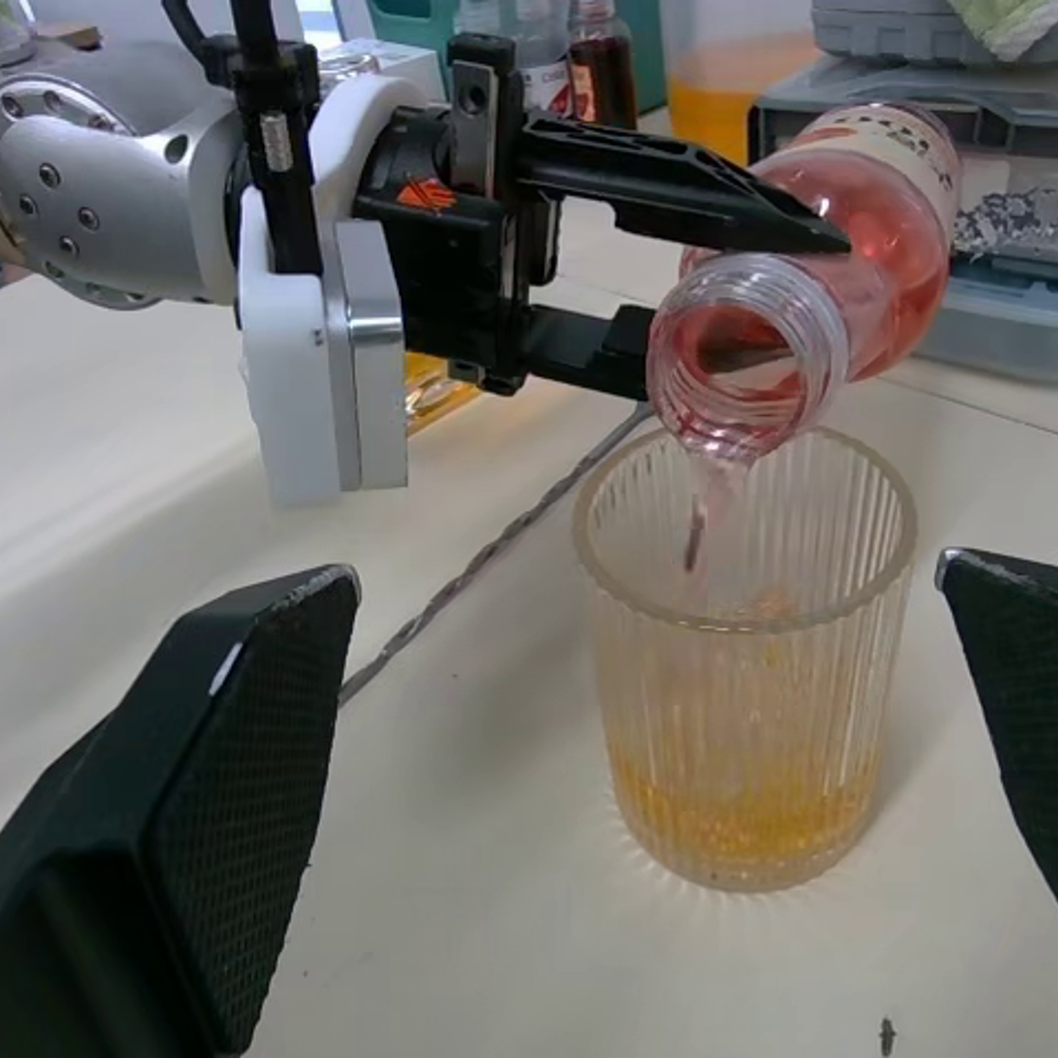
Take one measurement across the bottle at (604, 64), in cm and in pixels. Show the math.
Physical size ~ 3.8 cm
Edge pixels: (572, 67), (631, 62)
Size in pixels = sqrt((631 - 572)**2 + (67 - 62)**2) = 59 px
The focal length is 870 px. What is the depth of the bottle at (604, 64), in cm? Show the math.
Depth = focal length * physical size / size in pixels = 870 * 3.8 / 59 = 56.0 cm
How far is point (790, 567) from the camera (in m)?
0.206
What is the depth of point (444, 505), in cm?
33.2
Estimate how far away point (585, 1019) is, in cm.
19.0
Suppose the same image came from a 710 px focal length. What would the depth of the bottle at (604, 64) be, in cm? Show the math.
Depth = focal length * physical size / size in pixels = 710 * 3.8 / 59 = 45.7 cm
